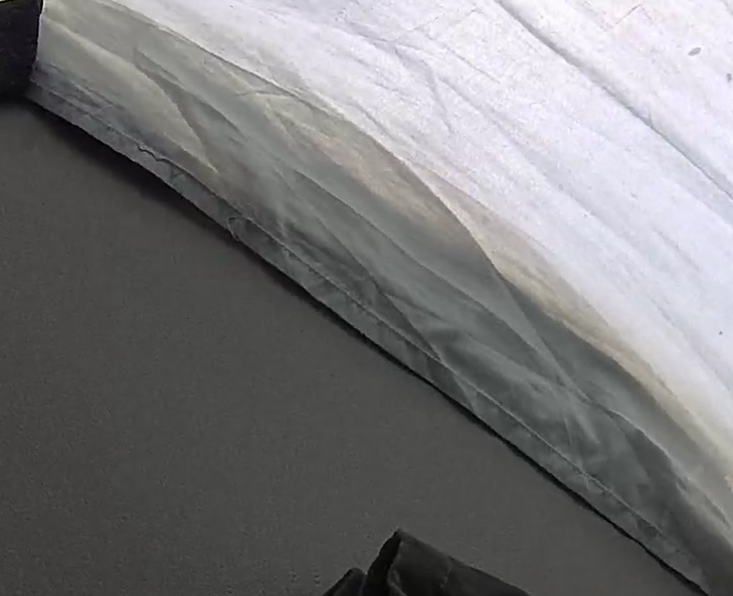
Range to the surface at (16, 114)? ~356 mm
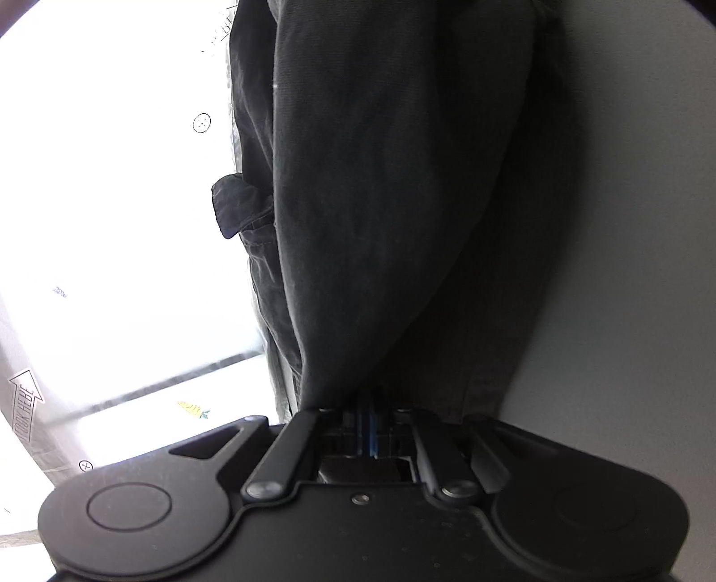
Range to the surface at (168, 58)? ~301 mm
